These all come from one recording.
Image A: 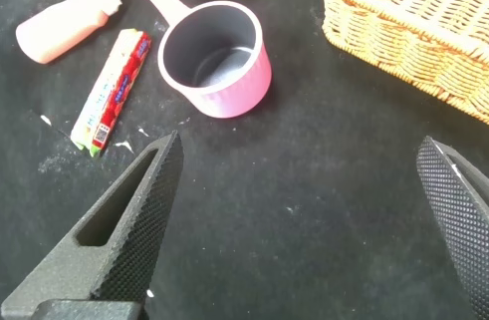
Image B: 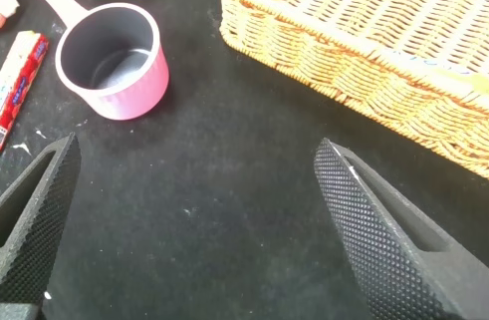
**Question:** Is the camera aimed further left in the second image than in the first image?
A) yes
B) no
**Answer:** B) no

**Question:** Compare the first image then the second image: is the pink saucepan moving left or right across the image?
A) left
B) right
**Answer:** A) left

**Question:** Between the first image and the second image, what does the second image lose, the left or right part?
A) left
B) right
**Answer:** A) left

